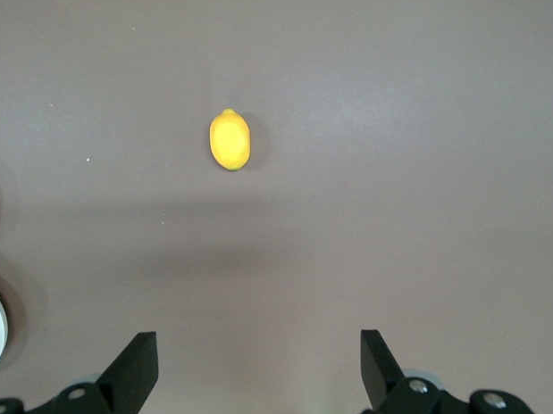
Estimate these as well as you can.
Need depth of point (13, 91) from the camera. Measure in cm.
55.7 cm
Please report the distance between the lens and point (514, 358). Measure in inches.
23.7 in
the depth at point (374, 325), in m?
0.602 m
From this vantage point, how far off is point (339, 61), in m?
0.531 m
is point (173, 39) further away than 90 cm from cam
no
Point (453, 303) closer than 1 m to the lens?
yes
